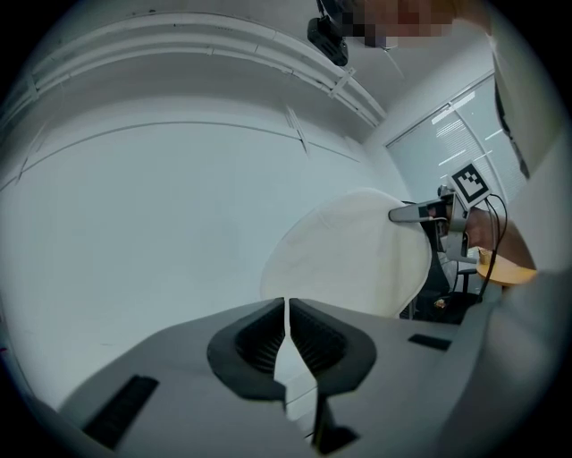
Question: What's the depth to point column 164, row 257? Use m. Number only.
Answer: 0.393

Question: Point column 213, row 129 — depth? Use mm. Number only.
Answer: 636

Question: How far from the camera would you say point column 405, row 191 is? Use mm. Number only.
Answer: 1371

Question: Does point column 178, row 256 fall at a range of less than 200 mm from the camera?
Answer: No

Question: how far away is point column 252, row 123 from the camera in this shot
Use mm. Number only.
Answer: 795

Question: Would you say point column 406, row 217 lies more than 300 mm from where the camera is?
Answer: No

